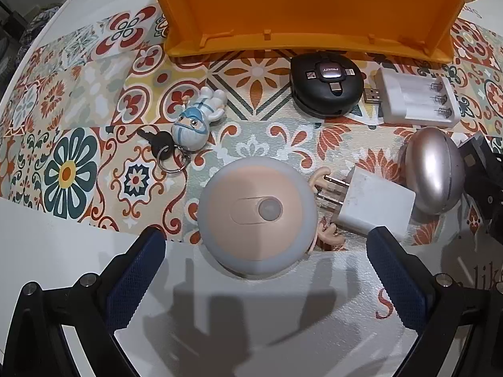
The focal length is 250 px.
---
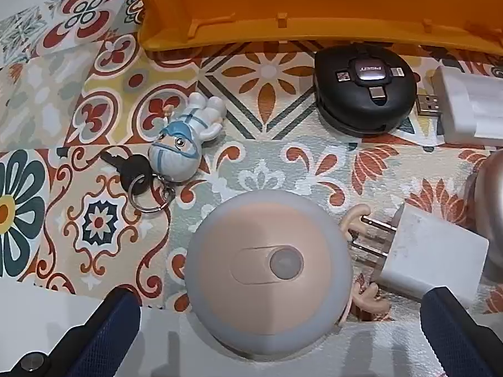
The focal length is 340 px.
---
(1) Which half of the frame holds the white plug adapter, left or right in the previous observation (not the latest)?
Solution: right
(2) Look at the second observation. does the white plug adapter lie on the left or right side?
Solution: right
